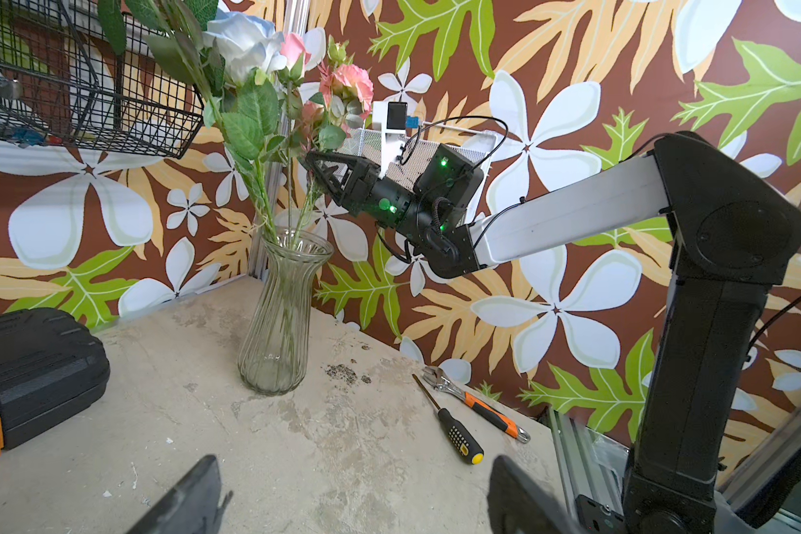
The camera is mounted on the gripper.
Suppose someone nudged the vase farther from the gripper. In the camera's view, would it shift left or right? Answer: left
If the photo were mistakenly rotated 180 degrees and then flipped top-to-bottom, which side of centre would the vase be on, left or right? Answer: right
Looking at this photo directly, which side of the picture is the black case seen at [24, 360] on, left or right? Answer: left
